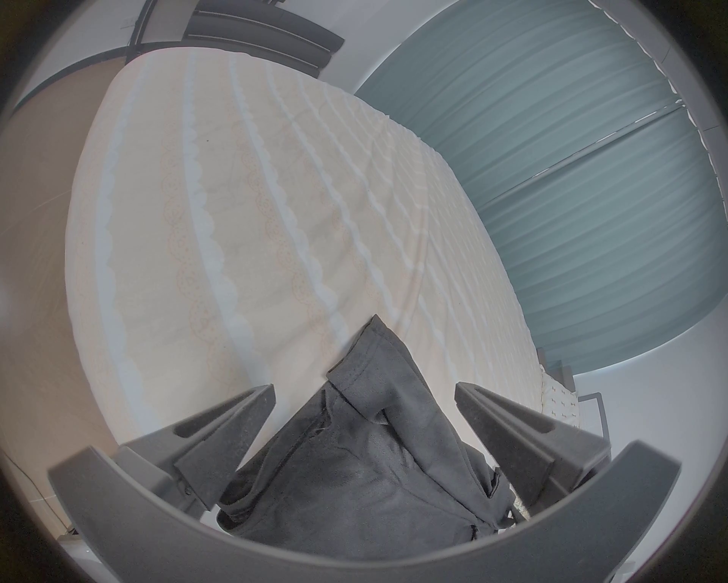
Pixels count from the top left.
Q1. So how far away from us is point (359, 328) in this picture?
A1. Maybe 18.3 cm.

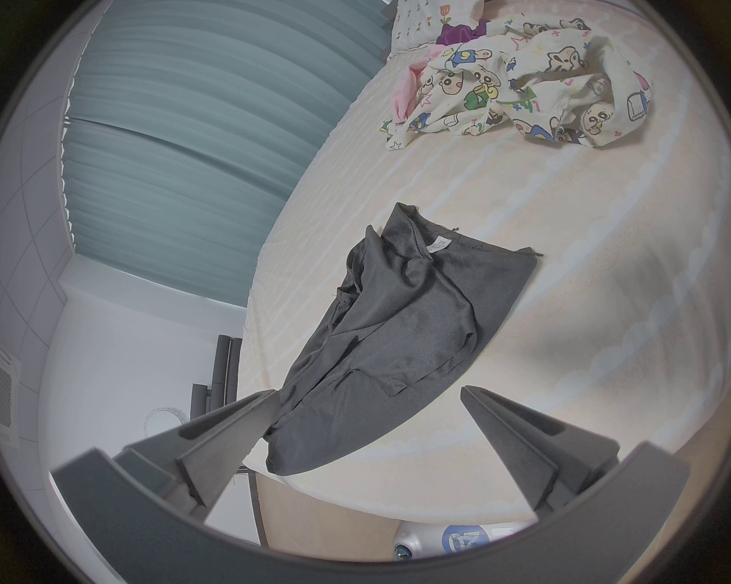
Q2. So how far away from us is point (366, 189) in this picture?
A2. Maybe 38.3 cm.

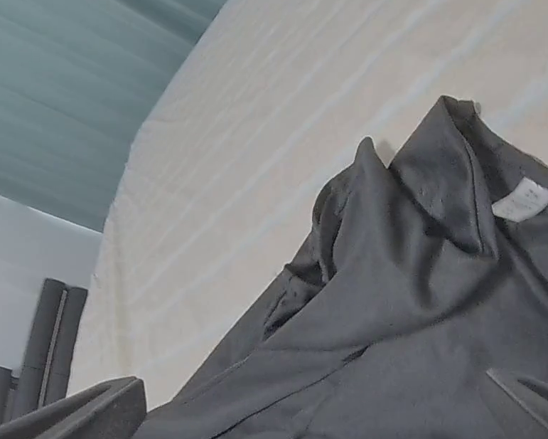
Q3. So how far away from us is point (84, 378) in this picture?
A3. Maybe 84.6 cm.

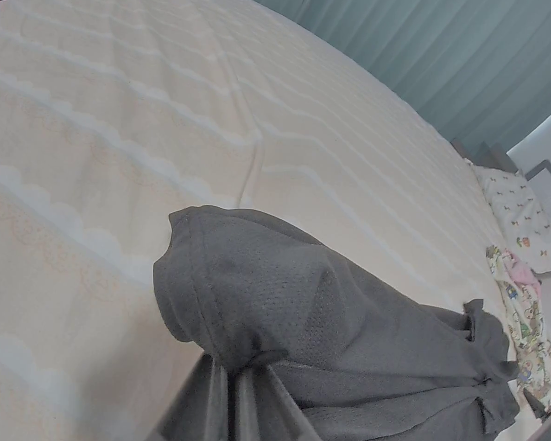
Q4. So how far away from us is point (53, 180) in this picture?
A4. Maybe 11.5 cm.

